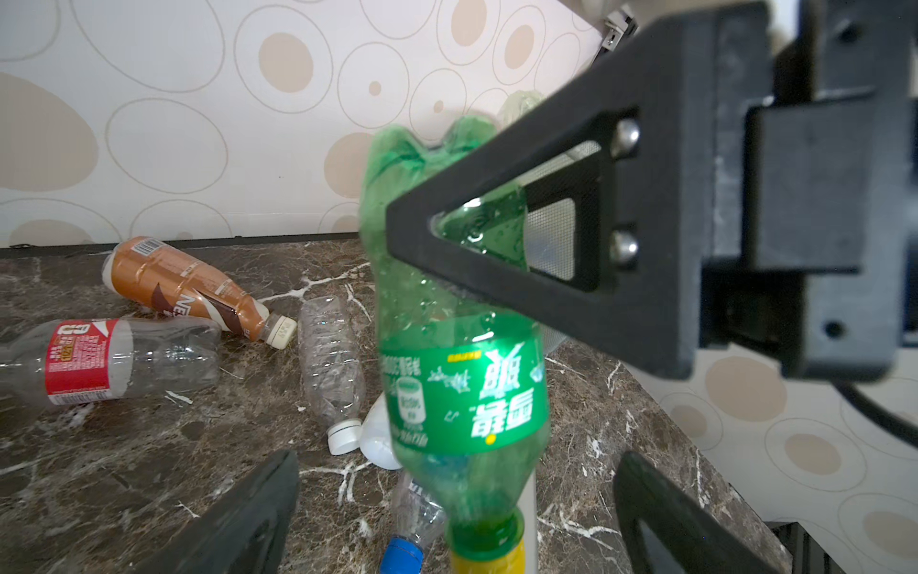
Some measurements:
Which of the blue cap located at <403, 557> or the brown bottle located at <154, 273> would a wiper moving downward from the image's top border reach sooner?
the brown bottle

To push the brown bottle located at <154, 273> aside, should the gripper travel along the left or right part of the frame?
left

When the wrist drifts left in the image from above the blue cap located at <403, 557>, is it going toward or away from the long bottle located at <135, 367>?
toward

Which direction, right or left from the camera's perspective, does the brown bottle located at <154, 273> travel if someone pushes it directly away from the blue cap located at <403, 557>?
left

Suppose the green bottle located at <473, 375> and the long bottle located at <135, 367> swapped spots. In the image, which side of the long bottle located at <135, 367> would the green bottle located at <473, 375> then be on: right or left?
left

